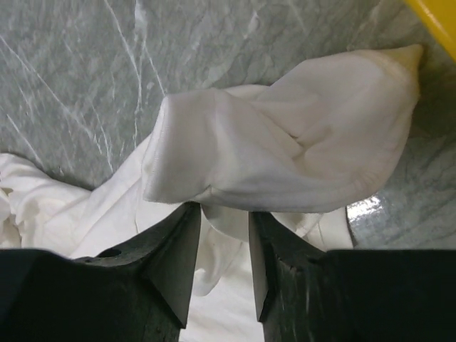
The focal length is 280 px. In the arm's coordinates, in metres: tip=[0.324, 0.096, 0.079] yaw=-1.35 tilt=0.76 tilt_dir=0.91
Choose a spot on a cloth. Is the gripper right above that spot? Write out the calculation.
Cloth: pixel (296, 149)
Going straight down, the gripper lands at: (223, 204)
Error right in the image: about 0.032 m
Error up in the image: about 0.031 m
Image right, in the arm's axes = (cos(yaw), sin(yaw)) = (cos(-1.35), sin(-1.35)) = (0.219, -0.976)
Image up, in the arm's axes = (-sin(yaw), cos(yaw)) = (0.976, 0.219)
Move = error right * image right + error up * image up = 0.032 * (0.219, -0.976) + 0.031 * (0.976, 0.219) = (0.037, -0.024) m
Target = tip + move = (0.324, 0.096) + (0.037, -0.024) = (0.361, 0.072) m
Distance to move = sqrt(0.037^2 + (-0.024)^2) = 0.044 m
Lined up (within 0.02 m)? 0.044 >= 0.02, so no
